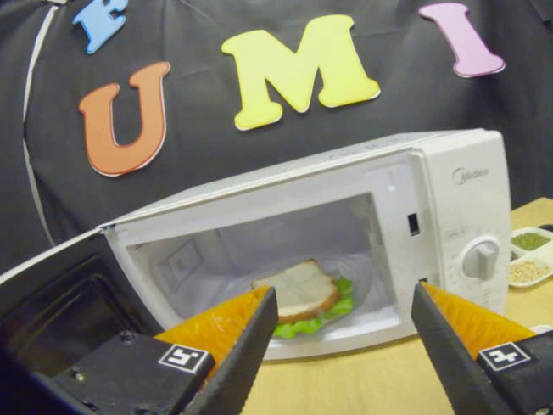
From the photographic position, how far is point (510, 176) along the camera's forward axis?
53.0 cm

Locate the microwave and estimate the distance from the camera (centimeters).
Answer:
(332,246), 50.3 centimeters

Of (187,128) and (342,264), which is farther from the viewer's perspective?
(187,128)

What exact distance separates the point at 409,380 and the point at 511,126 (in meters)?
0.735

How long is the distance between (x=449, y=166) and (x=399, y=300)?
164 mm

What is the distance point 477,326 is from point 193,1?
92.7 cm

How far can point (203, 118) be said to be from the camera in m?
0.616

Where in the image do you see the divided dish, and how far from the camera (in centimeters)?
[542, 252], 28.1 centimeters

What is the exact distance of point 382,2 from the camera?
0.489 m

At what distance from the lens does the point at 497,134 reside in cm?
16.8

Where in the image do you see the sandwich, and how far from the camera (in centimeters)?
(304,294), 32.8 centimeters

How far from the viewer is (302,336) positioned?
11.69 inches

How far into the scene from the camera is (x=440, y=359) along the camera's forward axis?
0.081m

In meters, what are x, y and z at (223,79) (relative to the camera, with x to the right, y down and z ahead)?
(-0.147, -0.351, 0.598)

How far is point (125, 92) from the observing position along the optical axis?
588 millimetres

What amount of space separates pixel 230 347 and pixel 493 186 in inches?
9.29

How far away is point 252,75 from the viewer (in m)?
0.590

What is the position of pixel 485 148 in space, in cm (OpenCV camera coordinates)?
(17.2, -5.3, 17.1)

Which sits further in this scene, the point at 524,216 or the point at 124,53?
the point at 124,53
